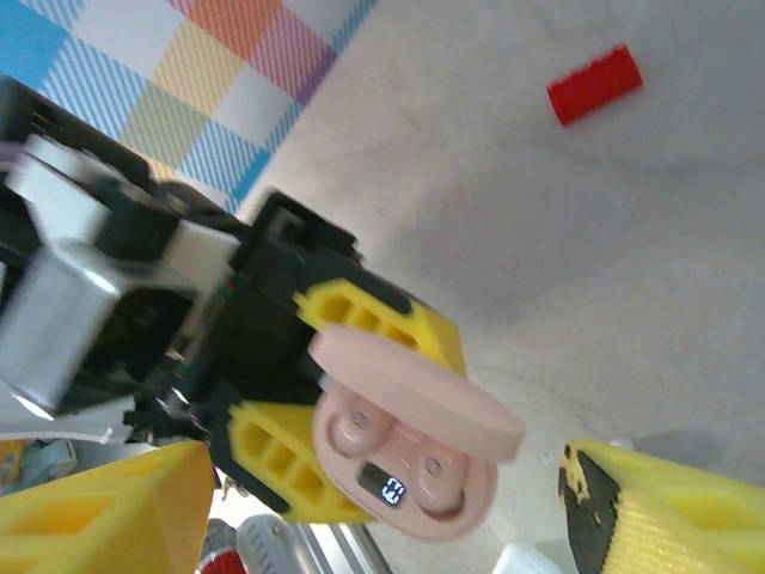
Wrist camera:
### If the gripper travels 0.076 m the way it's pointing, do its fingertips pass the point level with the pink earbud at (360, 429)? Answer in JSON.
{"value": true}

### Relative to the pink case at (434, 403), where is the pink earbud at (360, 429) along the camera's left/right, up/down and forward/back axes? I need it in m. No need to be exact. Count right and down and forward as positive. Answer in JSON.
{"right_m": -0.02, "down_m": 0.01, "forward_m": 0.03}

